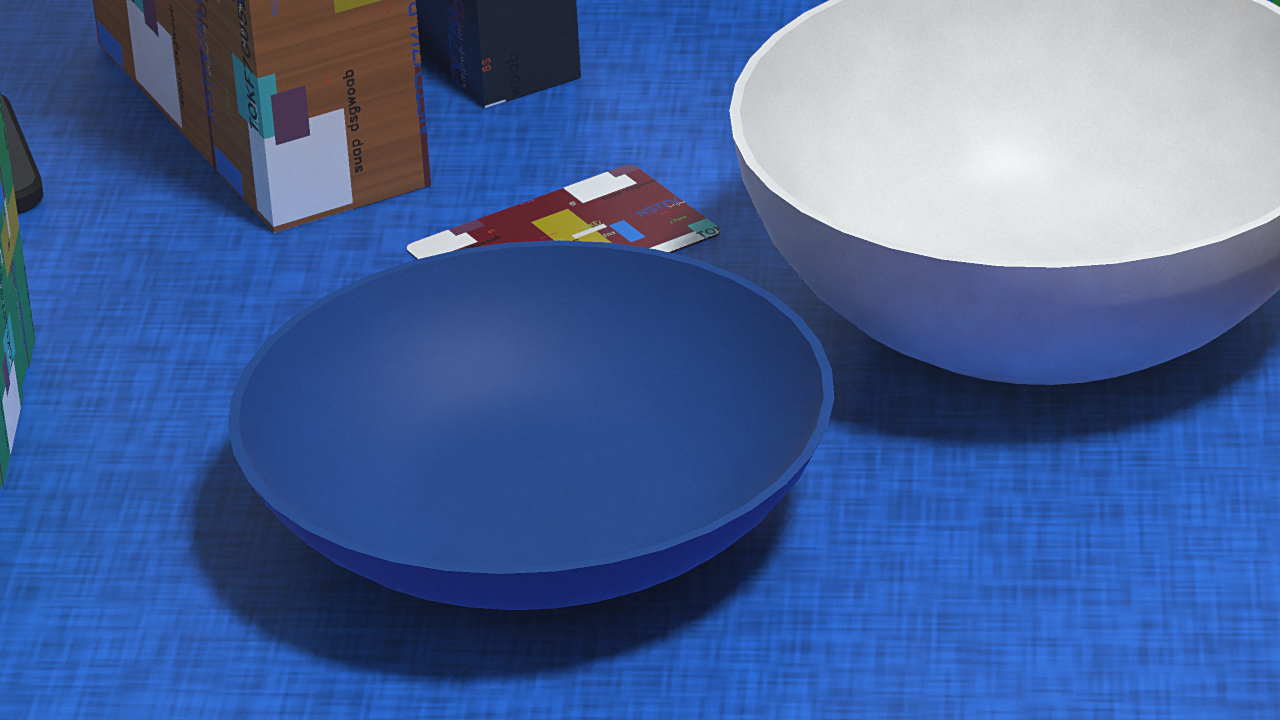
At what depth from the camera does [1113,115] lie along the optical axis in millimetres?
1389

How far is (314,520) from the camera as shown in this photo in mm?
1239

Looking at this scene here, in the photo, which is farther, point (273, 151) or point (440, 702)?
point (273, 151)

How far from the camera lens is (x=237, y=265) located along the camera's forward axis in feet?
4.563

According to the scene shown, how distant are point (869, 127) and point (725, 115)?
0.089 m

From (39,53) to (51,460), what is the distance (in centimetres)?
25.5

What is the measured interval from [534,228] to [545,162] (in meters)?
0.043

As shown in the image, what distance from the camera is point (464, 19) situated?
1459 mm

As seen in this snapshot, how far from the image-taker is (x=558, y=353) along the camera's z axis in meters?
1.310

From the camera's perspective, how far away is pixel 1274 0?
129.95 inches

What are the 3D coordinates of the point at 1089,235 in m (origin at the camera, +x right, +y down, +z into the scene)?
(0.140, -0.039, 1.373)

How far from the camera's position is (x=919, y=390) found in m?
1.312

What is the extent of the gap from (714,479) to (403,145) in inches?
8.07

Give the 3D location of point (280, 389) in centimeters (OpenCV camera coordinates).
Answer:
(-10.4, 0.9, 127.2)

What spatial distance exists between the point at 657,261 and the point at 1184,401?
0.527 ft

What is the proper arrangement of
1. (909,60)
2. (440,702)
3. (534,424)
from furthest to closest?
(909,60)
(534,424)
(440,702)

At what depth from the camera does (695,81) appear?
147.7 cm

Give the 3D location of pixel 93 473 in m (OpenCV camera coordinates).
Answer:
(-0.160, 0.033, 1.295)

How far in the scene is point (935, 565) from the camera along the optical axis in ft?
4.055

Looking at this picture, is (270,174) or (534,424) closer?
(534,424)

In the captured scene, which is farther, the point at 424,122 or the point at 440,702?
the point at 424,122

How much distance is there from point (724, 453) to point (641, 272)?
69mm

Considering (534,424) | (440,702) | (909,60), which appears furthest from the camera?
(909,60)
